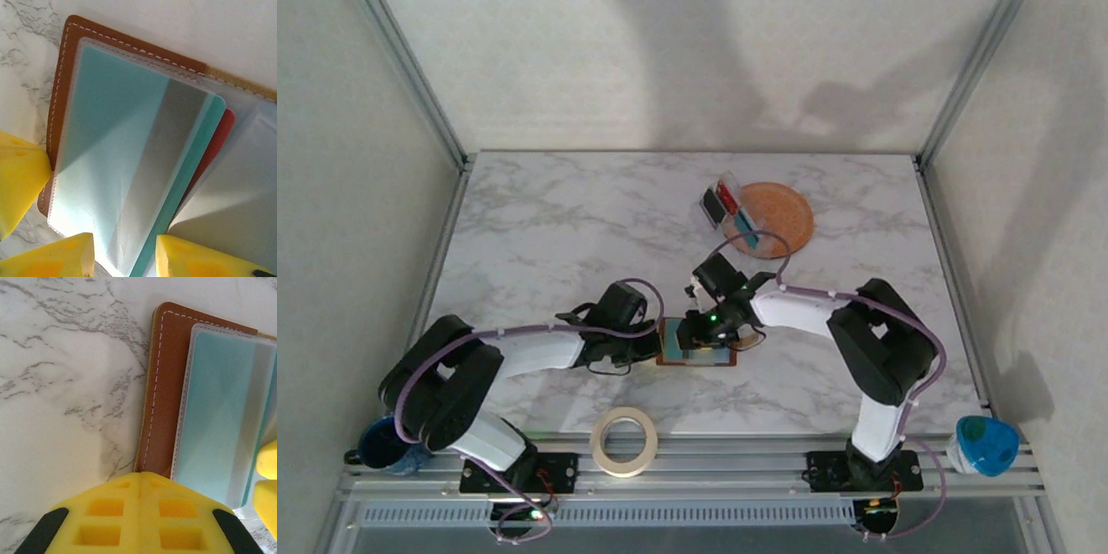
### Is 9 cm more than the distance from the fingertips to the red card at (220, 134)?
yes

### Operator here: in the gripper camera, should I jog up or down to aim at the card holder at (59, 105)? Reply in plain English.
As shown by the wrist cam, the gripper reaches the card holder at (59, 105) in aim by moving up.

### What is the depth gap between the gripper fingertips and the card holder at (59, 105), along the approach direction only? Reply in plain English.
The gripper's remaining advance to be level with the card holder at (59, 105) is 3.9 cm.

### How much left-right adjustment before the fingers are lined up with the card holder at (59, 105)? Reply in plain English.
To line the gripper up with the card holder at (59, 105), it needs to move 3.0 cm left.

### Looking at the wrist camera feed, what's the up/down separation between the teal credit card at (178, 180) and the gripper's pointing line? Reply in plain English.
In tool coordinates, the vertical delta from the gripper's pointing axis to the teal credit card at (178, 180) is 2.8 cm up.

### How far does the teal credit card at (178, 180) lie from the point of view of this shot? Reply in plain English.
The teal credit card at (178, 180) appears at a camera distance of 8.3 cm.

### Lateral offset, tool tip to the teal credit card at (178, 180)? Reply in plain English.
The lateral offset of the teal credit card at (178, 180) from the gripper fingertips is 1.8 cm right.

